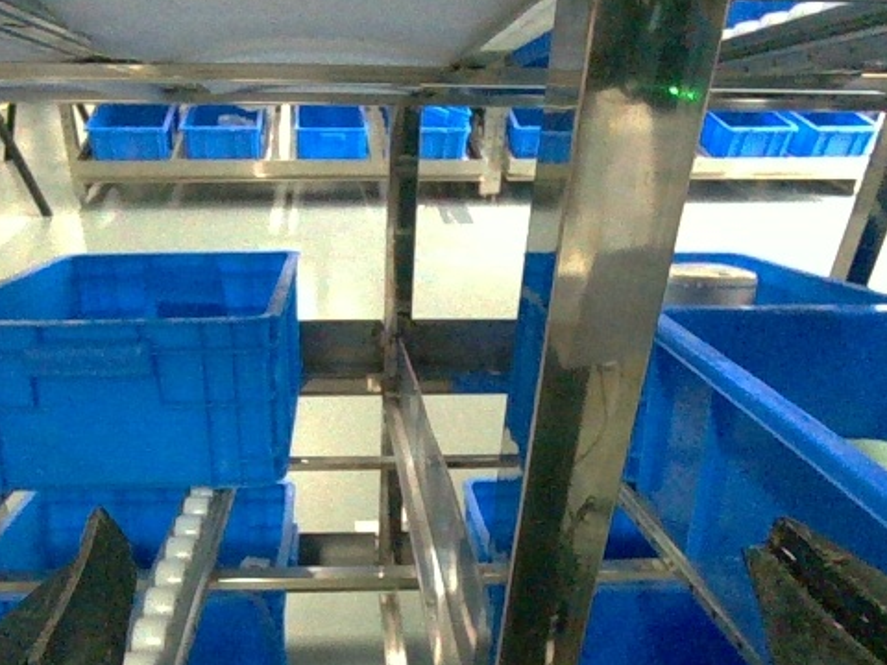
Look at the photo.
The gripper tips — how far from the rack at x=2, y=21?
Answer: 30.1 centimeters
